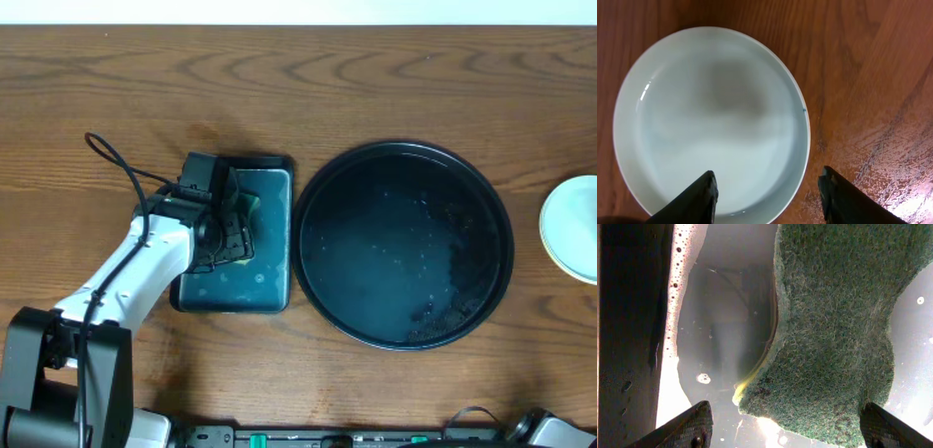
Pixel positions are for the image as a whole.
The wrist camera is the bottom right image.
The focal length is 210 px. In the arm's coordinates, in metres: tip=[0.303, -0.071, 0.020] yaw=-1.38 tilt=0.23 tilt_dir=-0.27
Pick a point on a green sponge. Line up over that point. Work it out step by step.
Green sponge: pixel (837, 333)
Spot straight below the gripper: (785, 412)
Gap right in the image ≈ 0.021 m
Gap up in the image ≈ 0.038 m
Image right, in the arm's axes = (cos(yaw), sin(yaw)) = (cos(-1.38), sin(-1.38)) = (0.190, -0.982)
Image up, in the arm's axes = (-sin(yaw), cos(yaw)) = (0.982, 0.190)
Move = gap right × image right + gap up × image up = 0.021 × (0.190, -0.982) + 0.038 × (0.982, 0.190) = (0.041, -0.013) m
New position = tip + move = (0.303, -0.071) + (0.041, -0.013) = (0.344, -0.084) m
Length of the move = √(0.041² + (-0.013)²) = 0.043 m
Lined up before the move (within 0.02 m)? 0.043 ≥ 0.02, so no
